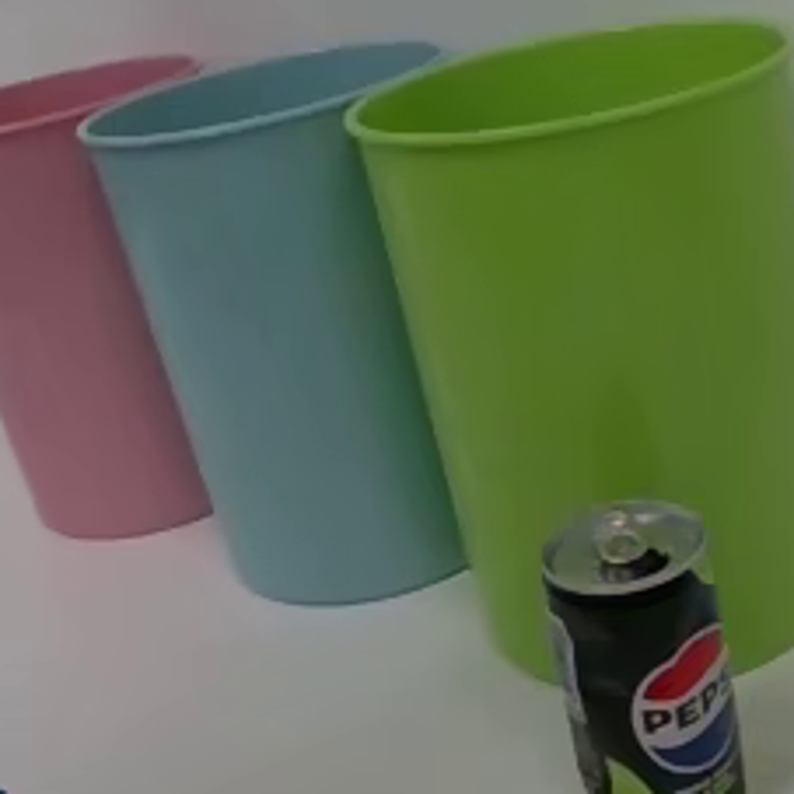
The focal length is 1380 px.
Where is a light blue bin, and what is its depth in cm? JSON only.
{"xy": [299, 323], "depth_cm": 56.8}
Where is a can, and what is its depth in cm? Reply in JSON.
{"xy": [648, 680], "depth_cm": 41.3}
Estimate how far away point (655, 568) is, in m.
0.41
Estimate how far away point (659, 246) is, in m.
0.45
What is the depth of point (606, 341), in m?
0.47
